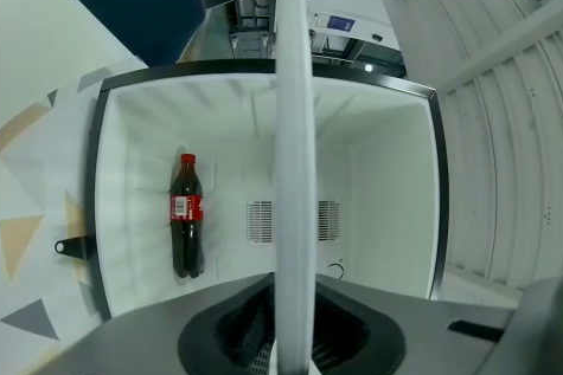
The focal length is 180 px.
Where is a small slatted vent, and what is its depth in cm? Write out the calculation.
Position in the image: (260, 211)
Edges: (260, 201), (260, 241)
Size in pixels = 241 - 201 = 40 px
Real size ≈ 8.5 cm
Depth = focal length * real size / size in pixels = 180 * 8.5 / 40 = 38.2 cm
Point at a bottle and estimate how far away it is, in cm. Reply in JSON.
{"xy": [186, 211], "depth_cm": 29.6}
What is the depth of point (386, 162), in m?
0.267
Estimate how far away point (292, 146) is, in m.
0.066
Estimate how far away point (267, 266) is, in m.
0.360
